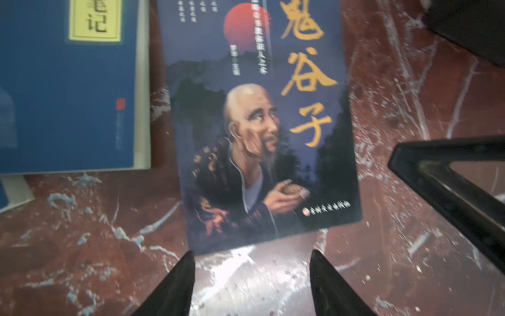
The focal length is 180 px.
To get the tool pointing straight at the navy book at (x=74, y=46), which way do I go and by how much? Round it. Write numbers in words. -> left eleven centimetres and up ten centimetres
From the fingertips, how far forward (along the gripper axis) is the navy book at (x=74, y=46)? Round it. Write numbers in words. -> seven centimetres
